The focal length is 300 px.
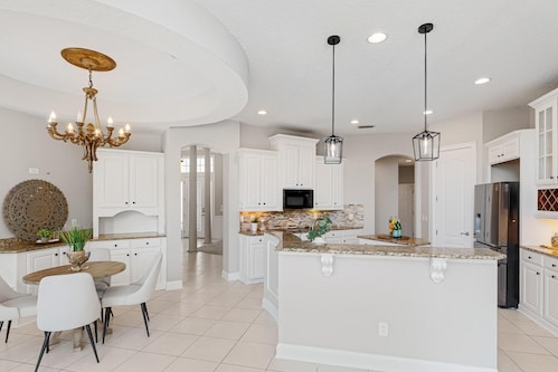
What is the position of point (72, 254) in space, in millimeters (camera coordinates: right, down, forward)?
(-2162, 722, 3137)

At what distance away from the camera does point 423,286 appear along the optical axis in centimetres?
251

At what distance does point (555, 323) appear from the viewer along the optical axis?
3.11 meters

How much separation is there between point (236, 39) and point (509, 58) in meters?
2.73

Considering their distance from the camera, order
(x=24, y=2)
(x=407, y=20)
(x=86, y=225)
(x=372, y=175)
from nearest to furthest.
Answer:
(x=24, y=2), (x=407, y=20), (x=86, y=225), (x=372, y=175)

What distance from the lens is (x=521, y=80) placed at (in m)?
3.57

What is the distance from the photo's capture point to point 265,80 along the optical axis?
145 inches

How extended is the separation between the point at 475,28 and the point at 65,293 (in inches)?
165

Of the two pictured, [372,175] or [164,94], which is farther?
[372,175]

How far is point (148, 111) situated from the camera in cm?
470

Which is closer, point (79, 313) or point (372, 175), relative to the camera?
point (79, 313)

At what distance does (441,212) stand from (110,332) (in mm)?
5276

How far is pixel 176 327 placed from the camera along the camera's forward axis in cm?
346

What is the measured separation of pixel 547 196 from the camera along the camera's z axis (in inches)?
145

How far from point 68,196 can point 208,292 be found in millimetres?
2695

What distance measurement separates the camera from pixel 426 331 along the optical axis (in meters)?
2.47

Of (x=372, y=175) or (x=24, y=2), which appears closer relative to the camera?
(x=24, y=2)

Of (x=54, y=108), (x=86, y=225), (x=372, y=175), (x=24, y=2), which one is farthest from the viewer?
(x=372, y=175)

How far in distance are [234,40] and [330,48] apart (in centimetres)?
90

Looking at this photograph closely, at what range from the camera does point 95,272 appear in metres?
3.11

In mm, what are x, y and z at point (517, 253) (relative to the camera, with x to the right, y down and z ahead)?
(3140, 889, 3813)

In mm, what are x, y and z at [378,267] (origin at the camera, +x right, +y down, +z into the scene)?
(895, 735, 2615)

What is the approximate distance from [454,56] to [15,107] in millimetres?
5240
